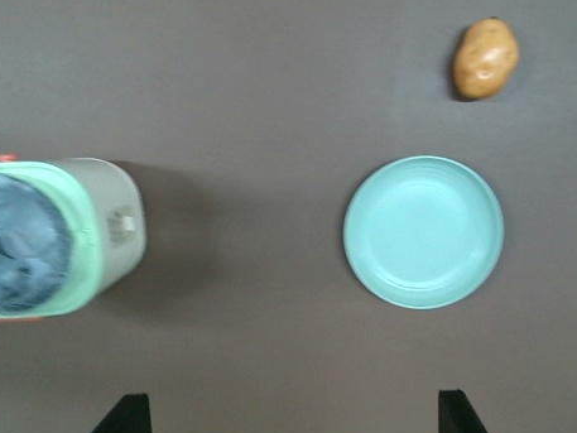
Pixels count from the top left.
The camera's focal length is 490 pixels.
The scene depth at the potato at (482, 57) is 53.6 centimetres.
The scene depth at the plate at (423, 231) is 61.7 centimetres.
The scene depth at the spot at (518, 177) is 60.0 centimetres.
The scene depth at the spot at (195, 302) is 67.8 centimetres.
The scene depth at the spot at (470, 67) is 54.3 centimetres.
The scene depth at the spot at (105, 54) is 63.5 centimetres.
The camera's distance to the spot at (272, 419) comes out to 69.4 centimetres.
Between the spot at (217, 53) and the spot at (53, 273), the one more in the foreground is the spot at (53, 273).
